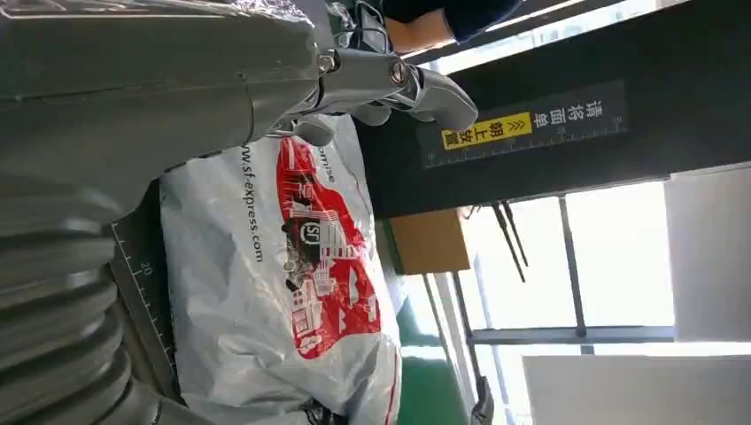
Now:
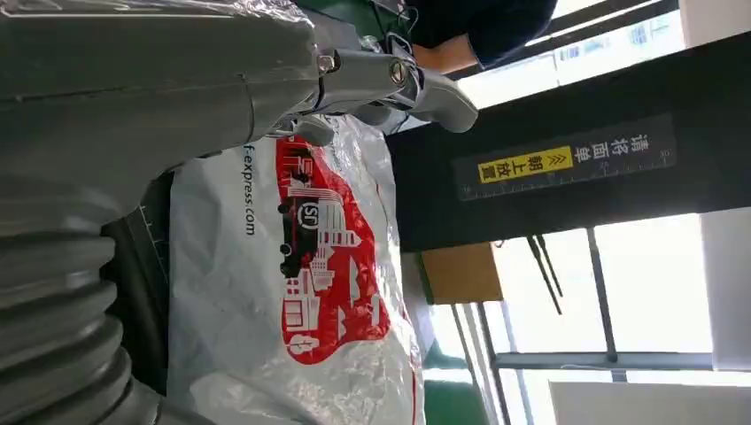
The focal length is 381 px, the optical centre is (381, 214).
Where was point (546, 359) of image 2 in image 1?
[521, 335]
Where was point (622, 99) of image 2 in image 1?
[579, 65]
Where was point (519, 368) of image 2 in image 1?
[494, 344]
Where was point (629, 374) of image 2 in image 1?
[596, 346]
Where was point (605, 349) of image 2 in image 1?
[575, 324]
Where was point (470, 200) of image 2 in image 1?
[435, 167]
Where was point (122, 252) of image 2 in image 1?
hidden
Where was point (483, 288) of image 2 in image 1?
[452, 257]
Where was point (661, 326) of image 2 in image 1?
[629, 301]
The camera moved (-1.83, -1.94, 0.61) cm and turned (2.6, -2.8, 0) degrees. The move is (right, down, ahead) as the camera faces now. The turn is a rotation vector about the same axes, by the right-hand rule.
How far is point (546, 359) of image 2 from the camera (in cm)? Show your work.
In image 1: (521, 335)
Lens distortion: small
With the camera's turn undone = (521, 335) rotated by (-2.6, 2.8, 0) degrees = (545, 357)
Shift in y = 357 − 359 = -2 px, too small to triangulate
Estimated depth ≈ 321.7 cm
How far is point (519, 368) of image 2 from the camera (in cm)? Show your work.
In image 1: (494, 344)
Lens distortion: small
With the camera's turn undone = (494, 344) rotated by (-2.6, 2.8, 0) degrees = (517, 366)
Shift in x = 517 − 519 = -2 px, too small to triangulate
Estimated depth ≈ 333.1 cm
